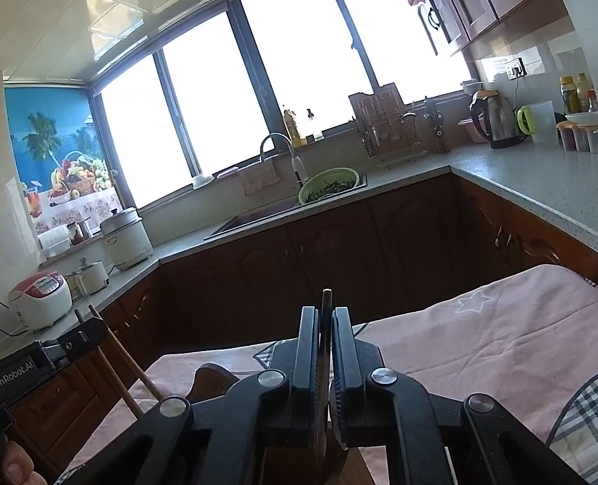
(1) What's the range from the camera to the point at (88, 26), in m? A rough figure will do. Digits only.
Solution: 1.15
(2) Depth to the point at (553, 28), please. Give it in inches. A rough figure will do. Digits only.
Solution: 23
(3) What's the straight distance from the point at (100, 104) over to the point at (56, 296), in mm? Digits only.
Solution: 1617
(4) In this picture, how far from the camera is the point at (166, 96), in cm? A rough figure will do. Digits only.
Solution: 176
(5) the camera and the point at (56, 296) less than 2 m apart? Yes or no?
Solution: yes
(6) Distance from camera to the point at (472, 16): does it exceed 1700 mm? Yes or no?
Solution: no
